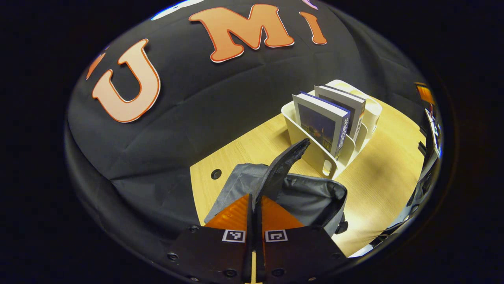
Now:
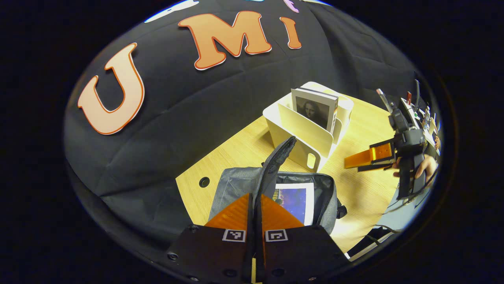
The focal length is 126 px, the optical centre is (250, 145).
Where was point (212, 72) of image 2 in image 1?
[230, 64]
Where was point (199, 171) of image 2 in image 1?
[213, 162]
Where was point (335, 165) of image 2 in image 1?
[352, 175]
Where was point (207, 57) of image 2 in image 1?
[224, 50]
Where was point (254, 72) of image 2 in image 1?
[276, 66]
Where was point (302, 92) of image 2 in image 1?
[327, 91]
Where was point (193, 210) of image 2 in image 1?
[200, 201]
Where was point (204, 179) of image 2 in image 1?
[217, 171]
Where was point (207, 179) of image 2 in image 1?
[219, 171]
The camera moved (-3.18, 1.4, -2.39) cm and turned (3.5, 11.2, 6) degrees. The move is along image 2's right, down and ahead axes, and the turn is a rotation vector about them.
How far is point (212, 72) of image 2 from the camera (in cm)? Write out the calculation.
In image 1: (230, 64)
Lens distortion: too large to triangulate
Depth by eye ~ 37.5 cm
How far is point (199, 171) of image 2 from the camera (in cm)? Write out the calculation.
In image 1: (213, 162)
Lens distortion: too large to triangulate
Depth by eye ~ 58.1 cm
